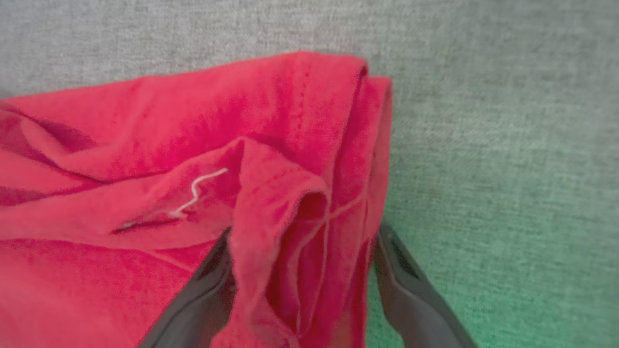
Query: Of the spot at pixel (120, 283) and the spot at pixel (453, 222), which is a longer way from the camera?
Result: The spot at pixel (120, 283)
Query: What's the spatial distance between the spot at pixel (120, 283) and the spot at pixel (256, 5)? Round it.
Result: 10 centimeters
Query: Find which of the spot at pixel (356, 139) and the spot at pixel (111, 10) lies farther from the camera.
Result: The spot at pixel (111, 10)
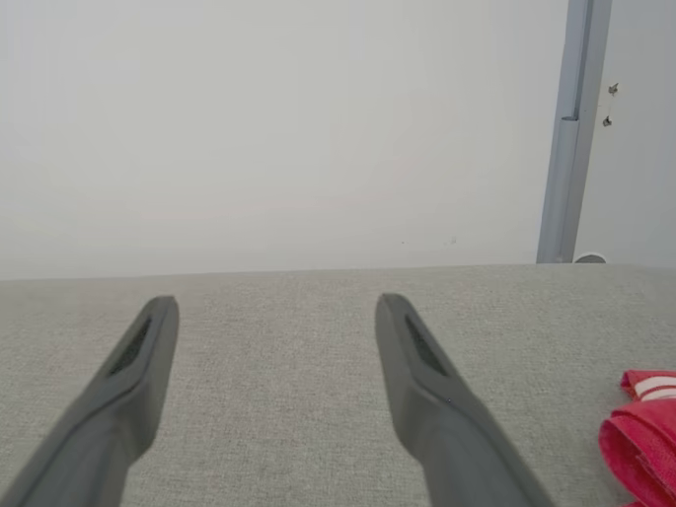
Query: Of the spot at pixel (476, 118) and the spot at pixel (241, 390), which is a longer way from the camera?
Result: The spot at pixel (476, 118)
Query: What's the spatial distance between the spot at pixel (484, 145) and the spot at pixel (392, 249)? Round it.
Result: 17 centimeters
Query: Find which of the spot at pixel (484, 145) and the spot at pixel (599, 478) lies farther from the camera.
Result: The spot at pixel (484, 145)
